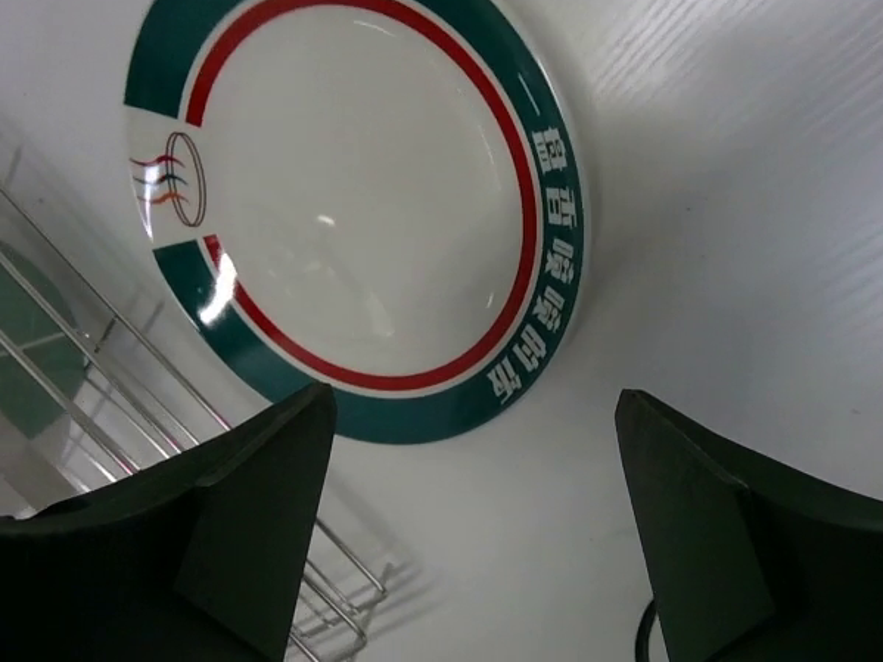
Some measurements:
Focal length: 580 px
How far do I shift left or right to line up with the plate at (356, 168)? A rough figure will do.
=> 46 millimetres left
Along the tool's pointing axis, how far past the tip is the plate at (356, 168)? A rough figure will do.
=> 111 millimetres
